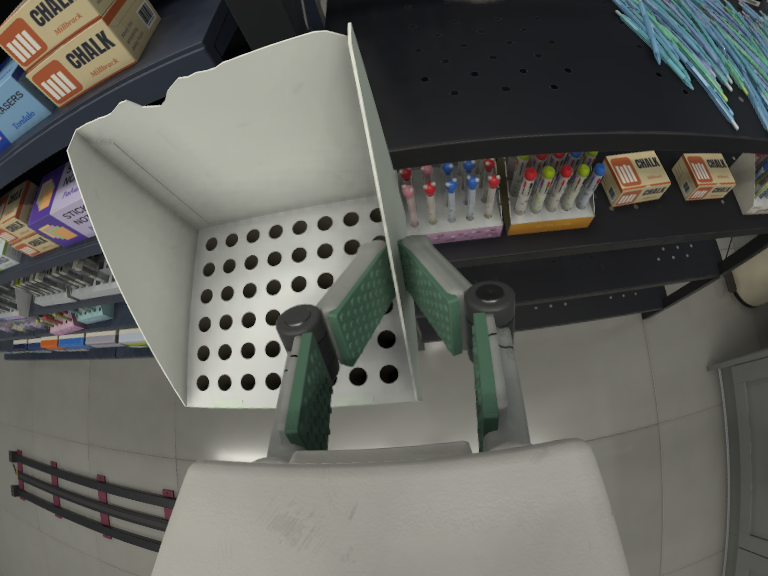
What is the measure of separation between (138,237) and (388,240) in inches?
5.04

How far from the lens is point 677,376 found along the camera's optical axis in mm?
1065

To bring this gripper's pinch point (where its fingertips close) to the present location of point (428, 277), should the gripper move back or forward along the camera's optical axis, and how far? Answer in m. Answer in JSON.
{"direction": "back", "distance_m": 0.029}

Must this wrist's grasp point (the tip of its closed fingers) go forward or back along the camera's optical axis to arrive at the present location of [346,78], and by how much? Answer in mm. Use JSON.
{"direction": "back", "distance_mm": 35}

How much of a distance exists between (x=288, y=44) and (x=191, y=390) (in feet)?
0.572

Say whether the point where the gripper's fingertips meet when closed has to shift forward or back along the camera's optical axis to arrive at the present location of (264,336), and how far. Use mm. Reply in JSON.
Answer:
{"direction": "forward", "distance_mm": 30}

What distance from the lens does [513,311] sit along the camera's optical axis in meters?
0.112

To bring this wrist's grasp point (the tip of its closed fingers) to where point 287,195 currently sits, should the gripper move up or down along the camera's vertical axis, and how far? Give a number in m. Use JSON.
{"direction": "up", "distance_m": 0.043}

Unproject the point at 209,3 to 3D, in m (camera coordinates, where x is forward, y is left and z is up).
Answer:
(0.221, 0.137, 0.223)

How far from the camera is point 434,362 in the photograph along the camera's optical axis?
1.241 meters

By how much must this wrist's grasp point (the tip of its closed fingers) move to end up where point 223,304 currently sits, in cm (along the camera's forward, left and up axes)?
(4.0, 9.4, -1.5)

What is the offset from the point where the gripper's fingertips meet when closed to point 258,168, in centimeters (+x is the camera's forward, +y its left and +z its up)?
(1.1, 6.5, 5.0)

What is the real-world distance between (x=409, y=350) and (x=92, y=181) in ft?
0.520

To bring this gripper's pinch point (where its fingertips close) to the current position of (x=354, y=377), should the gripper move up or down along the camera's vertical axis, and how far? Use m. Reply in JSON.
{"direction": "down", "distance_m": 0.050}

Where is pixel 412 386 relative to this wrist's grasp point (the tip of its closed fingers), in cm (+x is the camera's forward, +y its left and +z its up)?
(1.0, -0.7, -5.0)

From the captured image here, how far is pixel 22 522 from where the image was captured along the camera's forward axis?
126.5 centimetres

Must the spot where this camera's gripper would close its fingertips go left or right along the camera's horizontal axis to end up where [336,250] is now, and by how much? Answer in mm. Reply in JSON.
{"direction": "left", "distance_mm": 30}

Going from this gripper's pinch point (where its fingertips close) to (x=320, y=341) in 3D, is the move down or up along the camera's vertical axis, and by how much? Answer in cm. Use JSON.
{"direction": "down", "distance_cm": 2.3}

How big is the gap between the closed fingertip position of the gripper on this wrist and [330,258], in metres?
0.050

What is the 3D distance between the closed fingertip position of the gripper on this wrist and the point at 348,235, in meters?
0.050
